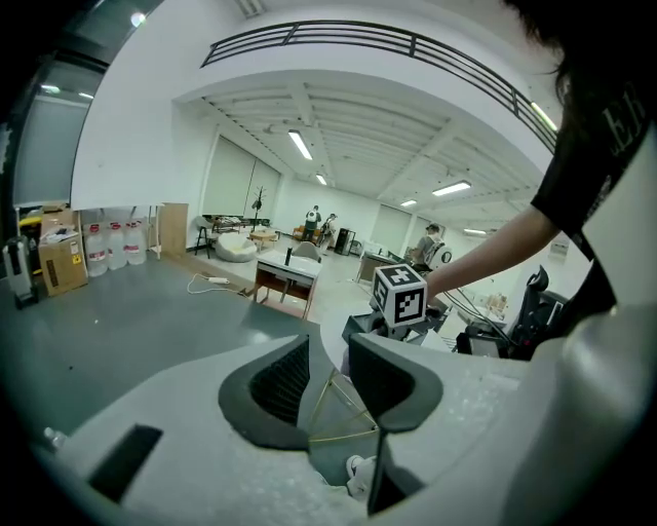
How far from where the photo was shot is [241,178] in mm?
3723

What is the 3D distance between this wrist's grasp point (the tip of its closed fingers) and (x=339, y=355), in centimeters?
32.9

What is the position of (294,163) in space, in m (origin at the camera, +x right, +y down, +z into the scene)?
(-1.238, -3.334, 4.826)

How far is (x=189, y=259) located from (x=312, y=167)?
14.704 ft

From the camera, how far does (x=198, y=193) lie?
247.0cm

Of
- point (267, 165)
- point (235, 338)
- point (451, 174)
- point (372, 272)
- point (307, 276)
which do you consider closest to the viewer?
point (235, 338)

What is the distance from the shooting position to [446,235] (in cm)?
422.5

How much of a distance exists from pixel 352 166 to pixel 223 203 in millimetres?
3603

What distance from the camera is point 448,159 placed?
6.708 feet

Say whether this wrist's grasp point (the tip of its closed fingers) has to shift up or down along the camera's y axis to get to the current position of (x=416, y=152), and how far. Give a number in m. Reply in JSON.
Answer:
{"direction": "up", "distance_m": 1.949}

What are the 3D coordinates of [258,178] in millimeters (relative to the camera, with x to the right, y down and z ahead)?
(-2319, -2643, 4435)

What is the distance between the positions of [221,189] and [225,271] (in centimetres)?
236.8

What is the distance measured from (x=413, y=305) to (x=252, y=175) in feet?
17.388

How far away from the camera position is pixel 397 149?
7.966ft

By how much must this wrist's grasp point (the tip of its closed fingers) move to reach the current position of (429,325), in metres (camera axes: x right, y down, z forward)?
(0.181, 0.071, 0.141)

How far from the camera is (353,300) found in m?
2.703

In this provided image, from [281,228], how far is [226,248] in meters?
2.910

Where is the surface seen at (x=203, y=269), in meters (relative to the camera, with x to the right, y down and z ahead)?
(-1.918, 0.153, 1.983)

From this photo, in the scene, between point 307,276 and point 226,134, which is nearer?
point 307,276

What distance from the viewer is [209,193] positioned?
287.1 cm

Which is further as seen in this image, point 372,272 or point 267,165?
point 267,165

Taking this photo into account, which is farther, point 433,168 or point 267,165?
point 267,165

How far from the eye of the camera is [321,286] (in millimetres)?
2955

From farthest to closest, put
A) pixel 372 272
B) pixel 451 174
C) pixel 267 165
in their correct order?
pixel 267 165 → pixel 372 272 → pixel 451 174

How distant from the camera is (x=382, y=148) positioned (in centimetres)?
257.7

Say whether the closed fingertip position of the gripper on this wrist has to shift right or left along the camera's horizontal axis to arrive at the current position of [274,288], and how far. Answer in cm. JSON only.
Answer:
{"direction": "left", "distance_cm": 60.9}

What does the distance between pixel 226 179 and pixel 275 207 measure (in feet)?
7.589
